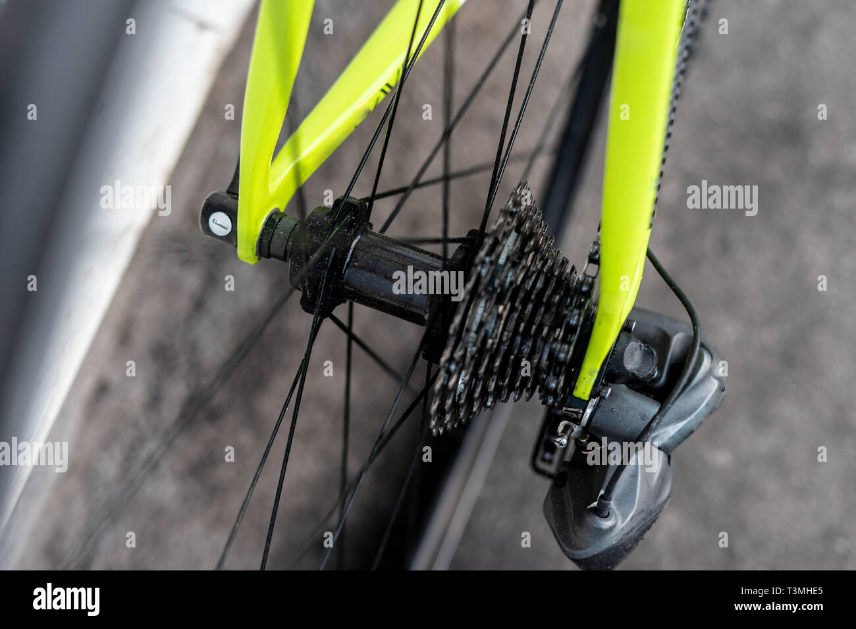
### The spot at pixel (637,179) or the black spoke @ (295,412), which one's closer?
the spot at pixel (637,179)

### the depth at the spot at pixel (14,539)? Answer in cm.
approx. 48.2 centimeters

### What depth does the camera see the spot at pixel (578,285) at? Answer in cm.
approx. 33.9 centimeters

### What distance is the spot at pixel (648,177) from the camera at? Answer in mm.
approx. 301 millimeters

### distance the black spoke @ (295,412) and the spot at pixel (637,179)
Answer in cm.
approx. 16.2 centimeters

